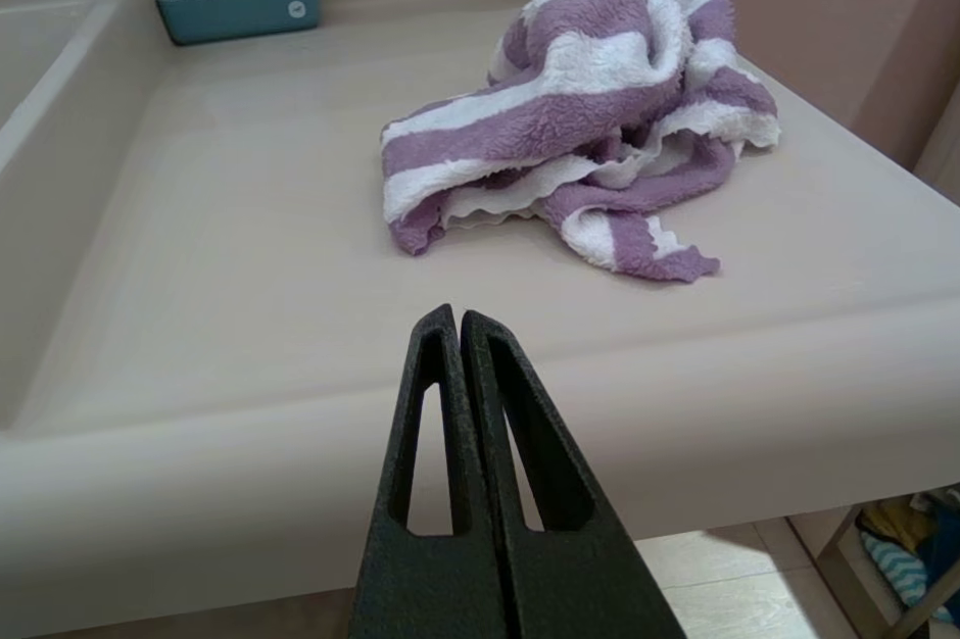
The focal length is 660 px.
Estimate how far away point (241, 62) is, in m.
0.43
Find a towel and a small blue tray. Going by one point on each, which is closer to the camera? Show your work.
Towel: at (615, 114), depth ~ 26.1 cm
Small blue tray: at (271, 17), depth ~ 44.8 cm
Depths: 26.1 < 44.8
Closer to the camera: towel
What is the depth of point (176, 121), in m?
0.37
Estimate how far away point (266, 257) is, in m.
0.28
